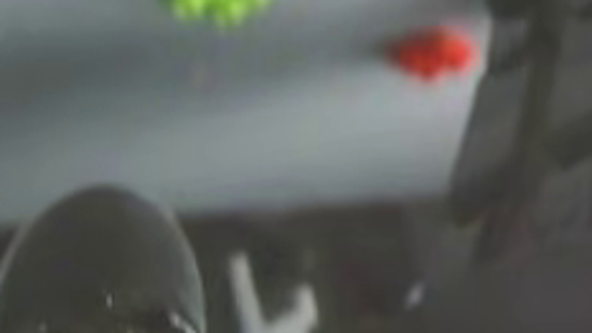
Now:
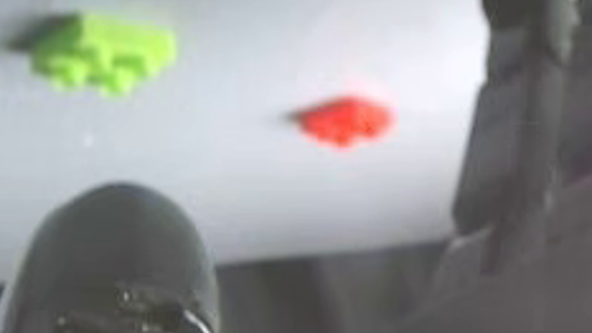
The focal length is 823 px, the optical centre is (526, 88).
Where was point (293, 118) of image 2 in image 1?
[384, 50]
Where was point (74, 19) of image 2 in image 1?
out of view
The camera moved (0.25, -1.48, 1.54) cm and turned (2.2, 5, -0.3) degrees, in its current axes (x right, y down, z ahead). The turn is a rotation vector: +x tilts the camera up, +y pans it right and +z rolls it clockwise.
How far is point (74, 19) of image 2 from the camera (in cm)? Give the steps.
Same point in image 1: out of view, so can't triangulate
Depth ≈ 23.6 cm
